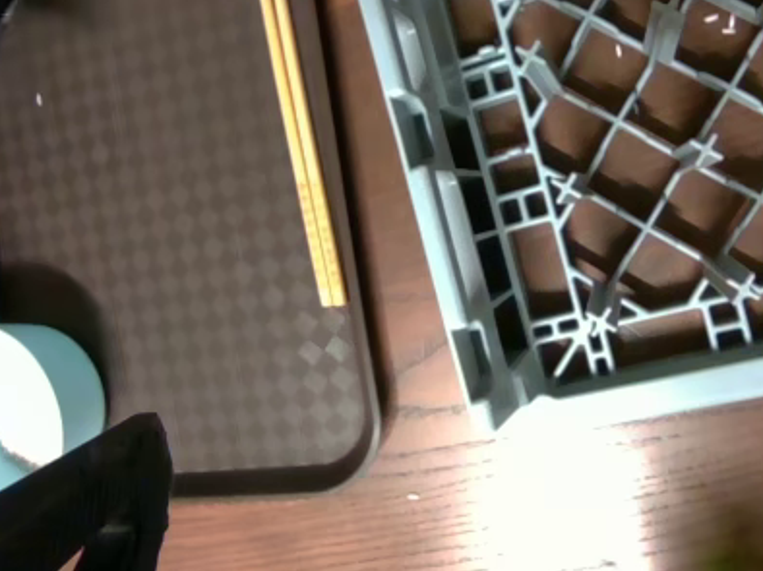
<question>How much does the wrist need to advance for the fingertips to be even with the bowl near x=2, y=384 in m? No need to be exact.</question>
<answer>0.25 m.</answer>
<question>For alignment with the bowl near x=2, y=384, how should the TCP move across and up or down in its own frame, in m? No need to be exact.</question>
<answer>Left 0.31 m; down 0.18 m.</answer>
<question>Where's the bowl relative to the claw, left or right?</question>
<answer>Left.</answer>
